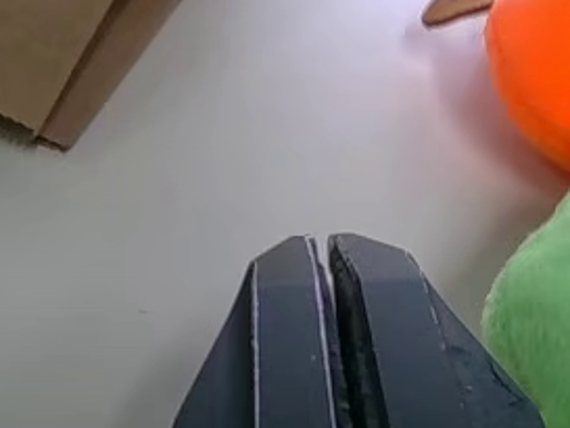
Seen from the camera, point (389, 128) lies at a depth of 20.1 centimeters.
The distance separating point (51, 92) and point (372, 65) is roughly 8.6 centimeters.
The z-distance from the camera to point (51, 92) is 17.7 centimeters.
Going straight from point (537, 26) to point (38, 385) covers 13.3 centimeters.
